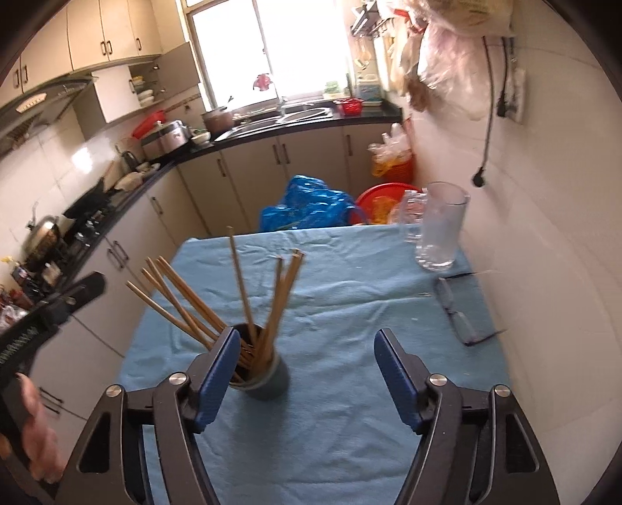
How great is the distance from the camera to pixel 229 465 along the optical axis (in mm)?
233

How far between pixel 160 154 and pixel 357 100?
1.283 m

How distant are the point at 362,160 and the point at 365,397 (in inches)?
49.95

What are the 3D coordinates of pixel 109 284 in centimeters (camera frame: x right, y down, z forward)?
(-91.1, 7.6, 81.9)

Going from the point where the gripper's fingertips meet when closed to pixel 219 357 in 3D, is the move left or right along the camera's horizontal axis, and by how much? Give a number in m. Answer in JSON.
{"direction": "left", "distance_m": 0.037}

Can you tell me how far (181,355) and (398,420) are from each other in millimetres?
368

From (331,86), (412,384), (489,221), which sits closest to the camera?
(412,384)

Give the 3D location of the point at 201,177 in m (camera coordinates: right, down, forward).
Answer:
(-0.699, -0.603, 1.388)

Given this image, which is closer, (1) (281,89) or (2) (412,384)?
(2) (412,384)

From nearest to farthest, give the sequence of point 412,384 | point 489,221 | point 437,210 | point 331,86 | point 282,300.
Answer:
point 412,384
point 282,300
point 437,210
point 489,221
point 331,86

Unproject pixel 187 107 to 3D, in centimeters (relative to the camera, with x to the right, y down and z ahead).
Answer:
(-96.7, -129.9, 142.6)

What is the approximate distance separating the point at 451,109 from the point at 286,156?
96.5 cm

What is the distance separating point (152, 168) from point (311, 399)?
153.9 centimetres

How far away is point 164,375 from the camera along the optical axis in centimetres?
34.1

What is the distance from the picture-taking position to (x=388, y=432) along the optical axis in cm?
24.1

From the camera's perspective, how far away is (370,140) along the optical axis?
1150 millimetres

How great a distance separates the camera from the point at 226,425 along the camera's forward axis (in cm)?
27.7

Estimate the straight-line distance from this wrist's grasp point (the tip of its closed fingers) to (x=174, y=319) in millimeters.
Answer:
170

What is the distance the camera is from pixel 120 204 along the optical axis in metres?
0.942

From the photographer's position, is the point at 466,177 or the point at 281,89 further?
the point at 281,89

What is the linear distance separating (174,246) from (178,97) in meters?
1.260

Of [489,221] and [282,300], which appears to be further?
[489,221]

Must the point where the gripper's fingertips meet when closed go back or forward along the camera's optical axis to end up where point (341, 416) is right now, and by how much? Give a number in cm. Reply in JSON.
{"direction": "forward", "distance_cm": 14.1}

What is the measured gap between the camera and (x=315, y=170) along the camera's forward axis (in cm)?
132.3

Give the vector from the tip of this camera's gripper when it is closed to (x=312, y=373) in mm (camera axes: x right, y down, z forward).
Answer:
(7, 115, 192)

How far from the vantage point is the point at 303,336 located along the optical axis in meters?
0.367

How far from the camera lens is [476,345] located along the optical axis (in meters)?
0.290
